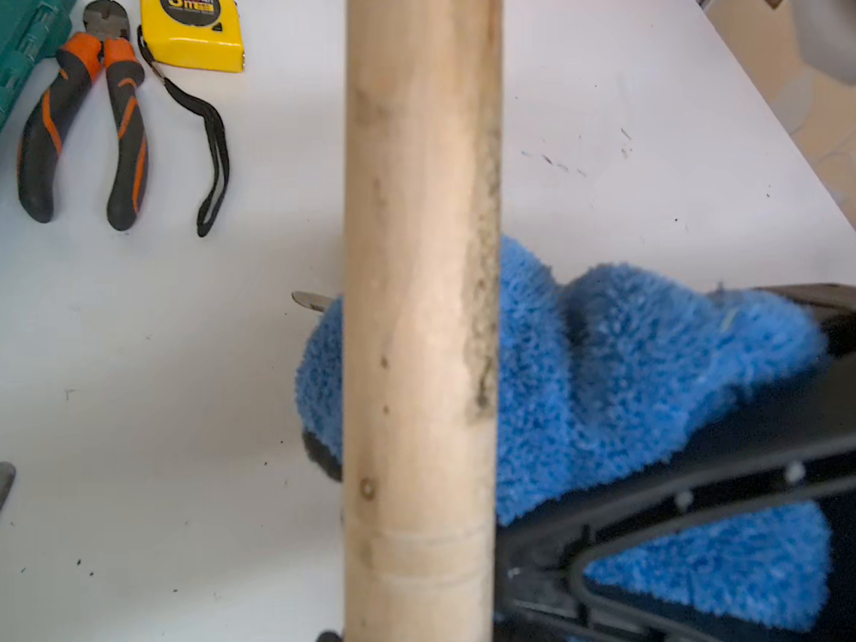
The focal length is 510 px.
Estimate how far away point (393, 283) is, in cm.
6.2
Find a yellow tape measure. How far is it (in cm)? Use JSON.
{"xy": [190, 11], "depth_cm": 30.7}
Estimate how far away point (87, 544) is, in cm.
21.6
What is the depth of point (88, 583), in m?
0.21
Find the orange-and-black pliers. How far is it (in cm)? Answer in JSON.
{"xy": [95, 49], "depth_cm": 28.8}
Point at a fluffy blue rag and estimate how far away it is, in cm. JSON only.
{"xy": [632, 357], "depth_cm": 8.1}
